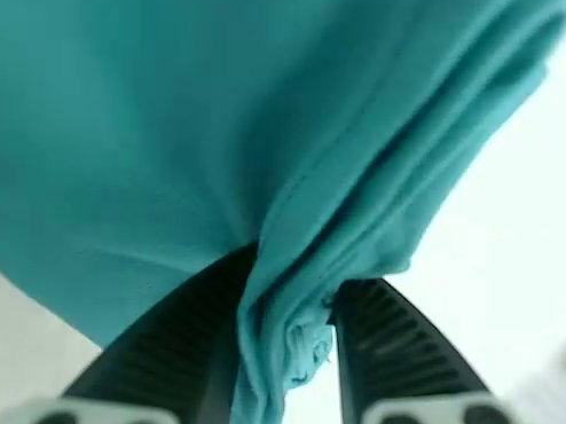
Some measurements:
What is the distance between the surface at (462, 382) and the surface at (537, 235), measured point to point? Roughly is fine.
Answer:
101 mm
Which one is more in the foreground, the surface at (431, 226) or the surface at (60, 332)?
Answer:
The surface at (431, 226)
Depth estimate for the surface at (537, 235), please. Roughly is fine.
Answer:
169 mm
How far from the camera would you say the surface at (424, 338) is? Roughly is fine.
Answer:
99 mm
Please report the distance between the lens and the surface at (521, 371). Roughly is fine.
Answer:
196 mm
What is the distance between the camera and the surface at (462, 382)? Roughly is fine.
Answer:
87 mm
From the camera, how far is the surface at (126, 368)? Roughly is fine.
Answer:
91 mm
